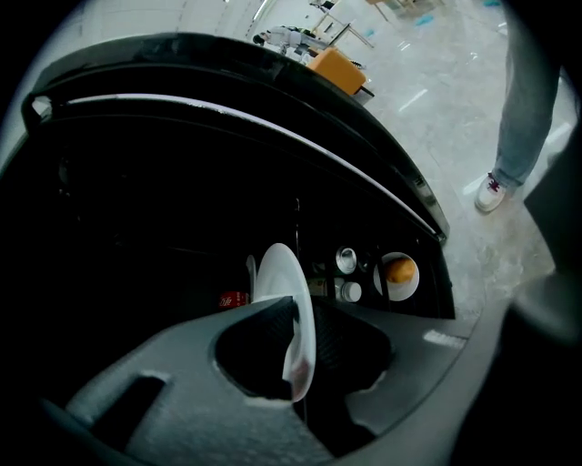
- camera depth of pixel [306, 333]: 0.086 m.
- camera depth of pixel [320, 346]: 0.082 m.
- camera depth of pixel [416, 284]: 0.296 m.
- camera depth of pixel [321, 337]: 0.084 m.
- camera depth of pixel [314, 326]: 0.087 m.
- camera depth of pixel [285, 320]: 0.091 m.
